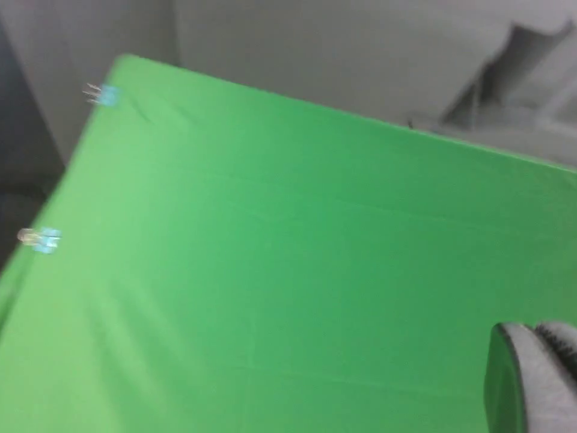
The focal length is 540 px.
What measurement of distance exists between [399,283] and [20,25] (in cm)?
131.7

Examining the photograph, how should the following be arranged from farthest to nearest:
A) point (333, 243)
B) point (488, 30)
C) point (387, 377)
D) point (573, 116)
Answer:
point (573, 116) → point (488, 30) → point (333, 243) → point (387, 377)

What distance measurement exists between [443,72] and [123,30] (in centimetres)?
95.5

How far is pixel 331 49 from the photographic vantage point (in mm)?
1653

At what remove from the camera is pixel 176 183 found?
88.1 centimetres

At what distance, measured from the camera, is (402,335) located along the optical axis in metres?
0.74

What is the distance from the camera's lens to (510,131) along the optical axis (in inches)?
75.39

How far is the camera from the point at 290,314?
758 millimetres

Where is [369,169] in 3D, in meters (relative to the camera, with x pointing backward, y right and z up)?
(-0.904, 0.137, 0.078)

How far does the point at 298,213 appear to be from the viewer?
85.5 cm

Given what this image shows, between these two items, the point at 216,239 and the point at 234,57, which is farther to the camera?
the point at 234,57

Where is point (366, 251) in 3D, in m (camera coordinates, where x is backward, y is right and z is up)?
(-0.818, 0.118, -0.054)

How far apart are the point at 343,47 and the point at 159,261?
1073 millimetres

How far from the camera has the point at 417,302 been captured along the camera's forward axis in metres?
0.77

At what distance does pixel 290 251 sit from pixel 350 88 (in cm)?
109.9

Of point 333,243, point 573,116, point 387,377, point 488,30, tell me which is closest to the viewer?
point 387,377

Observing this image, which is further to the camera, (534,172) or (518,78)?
(518,78)

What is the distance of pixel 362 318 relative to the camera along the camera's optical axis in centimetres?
75.7

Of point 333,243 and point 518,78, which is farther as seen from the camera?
point 518,78

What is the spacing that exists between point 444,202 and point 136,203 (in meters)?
0.49

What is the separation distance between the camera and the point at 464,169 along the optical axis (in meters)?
0.91

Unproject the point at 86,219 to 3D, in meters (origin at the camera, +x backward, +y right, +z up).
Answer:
(-0.835, -0.301, -0.004)

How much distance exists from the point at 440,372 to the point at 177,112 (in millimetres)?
607
